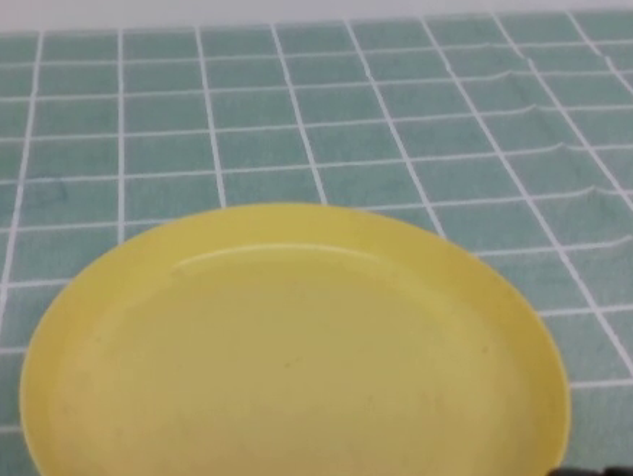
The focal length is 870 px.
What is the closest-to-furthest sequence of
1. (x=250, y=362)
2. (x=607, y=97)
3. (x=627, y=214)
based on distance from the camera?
(x=250, y=362) → (x=627, y=214) → (x=607, y=97)

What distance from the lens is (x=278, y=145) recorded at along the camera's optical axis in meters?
0.441

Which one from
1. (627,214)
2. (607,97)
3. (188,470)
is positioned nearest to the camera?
(188,470)

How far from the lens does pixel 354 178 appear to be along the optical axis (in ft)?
1.393

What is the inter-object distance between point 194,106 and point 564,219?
0.194 meters

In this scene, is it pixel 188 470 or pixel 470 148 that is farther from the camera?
pixel 470 148

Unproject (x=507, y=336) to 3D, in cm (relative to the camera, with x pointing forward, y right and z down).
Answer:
(34.0, 7.3, 3.8)

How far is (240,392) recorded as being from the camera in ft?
1.039

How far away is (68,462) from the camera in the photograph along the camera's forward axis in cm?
28.1

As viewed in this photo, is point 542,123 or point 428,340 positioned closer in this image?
point 428,340

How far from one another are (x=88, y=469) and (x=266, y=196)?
16.8cm

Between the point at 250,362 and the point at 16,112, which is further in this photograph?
the point at 16,112

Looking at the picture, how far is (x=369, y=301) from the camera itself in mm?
358

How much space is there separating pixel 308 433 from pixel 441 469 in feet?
0.153

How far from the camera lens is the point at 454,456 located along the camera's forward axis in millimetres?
302

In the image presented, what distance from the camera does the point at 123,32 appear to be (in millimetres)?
520

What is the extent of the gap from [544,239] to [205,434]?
7.26 inches

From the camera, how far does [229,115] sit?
0.459 meters

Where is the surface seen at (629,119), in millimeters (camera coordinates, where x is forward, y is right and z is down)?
(482, 164, -62)

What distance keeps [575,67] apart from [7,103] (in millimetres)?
316

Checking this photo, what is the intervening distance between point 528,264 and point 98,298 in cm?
18.4

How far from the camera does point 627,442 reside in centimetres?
31.7

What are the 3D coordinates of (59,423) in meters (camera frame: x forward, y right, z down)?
(0.294, -0.089, 0.064)
